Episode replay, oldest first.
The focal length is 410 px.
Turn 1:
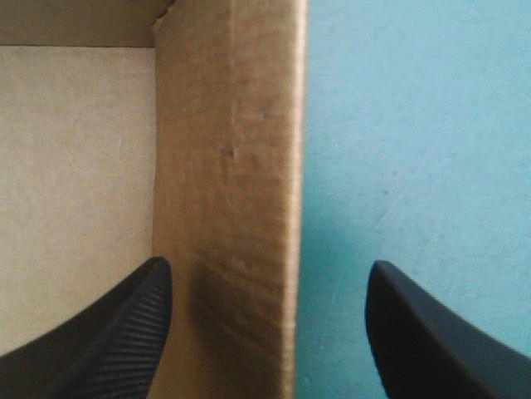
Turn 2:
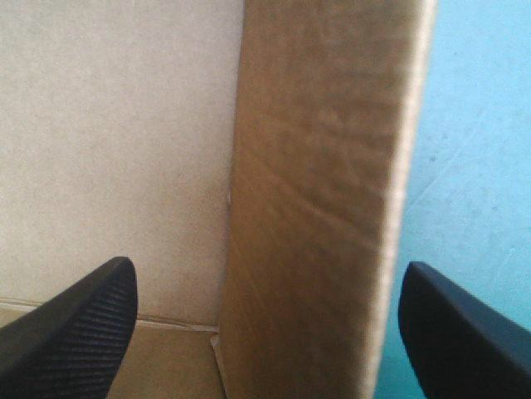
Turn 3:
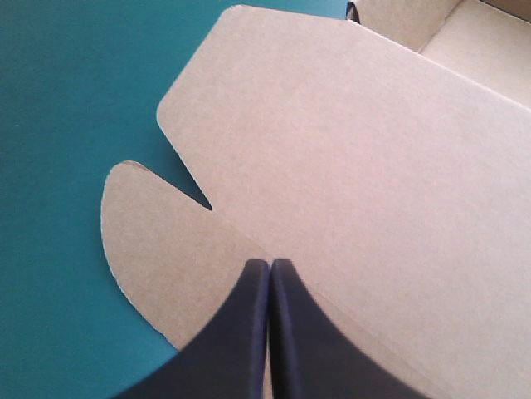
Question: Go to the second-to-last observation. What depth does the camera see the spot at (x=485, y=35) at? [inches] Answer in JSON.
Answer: {"estimate_in": 5.9}

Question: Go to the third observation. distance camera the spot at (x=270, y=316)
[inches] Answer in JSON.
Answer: {"estimate_in": 3.9}

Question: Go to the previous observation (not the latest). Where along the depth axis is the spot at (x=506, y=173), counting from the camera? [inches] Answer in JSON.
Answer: {"estimate_in": 6.3}

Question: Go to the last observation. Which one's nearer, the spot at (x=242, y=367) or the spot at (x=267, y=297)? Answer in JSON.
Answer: {"estimate": "spot at (x=242, y=367)"}

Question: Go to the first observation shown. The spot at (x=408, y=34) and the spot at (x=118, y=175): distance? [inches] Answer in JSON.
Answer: {"estimate_in": 5.7}

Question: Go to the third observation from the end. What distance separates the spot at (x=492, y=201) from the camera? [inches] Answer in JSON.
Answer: {"estimate_in": 7.3}

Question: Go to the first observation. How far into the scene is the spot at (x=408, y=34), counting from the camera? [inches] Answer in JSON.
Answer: {"estimate_in": 7.3}

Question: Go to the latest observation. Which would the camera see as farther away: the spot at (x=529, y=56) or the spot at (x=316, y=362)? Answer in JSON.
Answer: {"estimate": "spot at (x=529, y=56)"}

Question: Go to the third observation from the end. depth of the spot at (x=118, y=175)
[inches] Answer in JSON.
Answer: {"estimate_in": 7.2}

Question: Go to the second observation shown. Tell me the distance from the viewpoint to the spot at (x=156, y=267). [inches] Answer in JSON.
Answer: {"estimate_in": 6.8}

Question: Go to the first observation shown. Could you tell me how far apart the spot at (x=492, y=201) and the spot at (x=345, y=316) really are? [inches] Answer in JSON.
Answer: {"estimate_in": 3.3}

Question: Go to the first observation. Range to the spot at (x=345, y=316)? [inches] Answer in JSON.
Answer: {"estimate_in": 7.3}

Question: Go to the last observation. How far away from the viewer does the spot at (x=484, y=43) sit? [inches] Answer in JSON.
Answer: {"estimate_in": 16.5}

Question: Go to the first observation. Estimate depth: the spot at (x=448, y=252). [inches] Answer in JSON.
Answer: {"estimate_in": 7.3}

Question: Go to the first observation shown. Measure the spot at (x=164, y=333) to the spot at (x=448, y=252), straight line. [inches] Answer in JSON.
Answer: {"estimate_in": 5.2}

